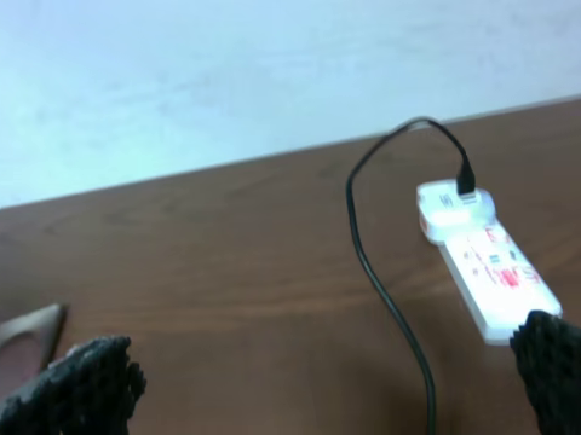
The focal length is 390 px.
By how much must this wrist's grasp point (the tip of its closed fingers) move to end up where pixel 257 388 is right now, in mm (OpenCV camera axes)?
(-32, 110, 237)

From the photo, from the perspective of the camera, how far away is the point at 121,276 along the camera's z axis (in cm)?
49.5

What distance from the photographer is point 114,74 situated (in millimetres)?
596

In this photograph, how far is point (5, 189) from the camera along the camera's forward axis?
716 mm

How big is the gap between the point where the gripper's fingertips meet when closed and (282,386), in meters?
0.258

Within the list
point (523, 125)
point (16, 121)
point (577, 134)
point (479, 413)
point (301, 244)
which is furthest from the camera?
point (16, 121)

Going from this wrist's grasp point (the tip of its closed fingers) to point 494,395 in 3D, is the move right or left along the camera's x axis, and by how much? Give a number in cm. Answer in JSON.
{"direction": "right", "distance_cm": 14.7}

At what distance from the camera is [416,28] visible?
55.0 cm

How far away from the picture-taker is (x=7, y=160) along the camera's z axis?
68.2 centimetres

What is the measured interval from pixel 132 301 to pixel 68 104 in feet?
1.187

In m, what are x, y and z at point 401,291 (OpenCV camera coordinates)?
(0.108, 0.073, 0.379)

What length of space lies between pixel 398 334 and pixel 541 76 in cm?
49.8

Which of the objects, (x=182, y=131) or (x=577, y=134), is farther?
(x=182, y=131)

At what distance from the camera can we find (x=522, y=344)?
8.9 cm

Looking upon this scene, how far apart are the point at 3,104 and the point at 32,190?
0.516 feet

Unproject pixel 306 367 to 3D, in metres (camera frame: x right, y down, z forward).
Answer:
(0.014, 0.130, 0.337)

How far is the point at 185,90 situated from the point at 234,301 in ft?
1.167

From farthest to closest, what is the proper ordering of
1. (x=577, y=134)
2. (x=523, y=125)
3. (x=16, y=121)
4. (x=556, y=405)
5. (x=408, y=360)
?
(x=16, y=121)
(x=523, y=125)
(x=577, y=134)
(x=408, y=360)
(x=556, y=405)

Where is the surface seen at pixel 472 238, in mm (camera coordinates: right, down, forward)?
(179, 21, 377)

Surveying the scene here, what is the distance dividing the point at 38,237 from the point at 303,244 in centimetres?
43.1

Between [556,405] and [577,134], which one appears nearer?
[556,405]

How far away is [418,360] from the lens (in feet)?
1.041

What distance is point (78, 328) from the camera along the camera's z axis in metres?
0.439

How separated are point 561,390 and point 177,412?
0.327m

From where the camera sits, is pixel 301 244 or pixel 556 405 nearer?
pixel 556 405

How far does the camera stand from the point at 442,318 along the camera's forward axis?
13.57 inches

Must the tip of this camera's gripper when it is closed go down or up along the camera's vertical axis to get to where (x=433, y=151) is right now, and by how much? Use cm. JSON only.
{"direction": "up", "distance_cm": 13.2}
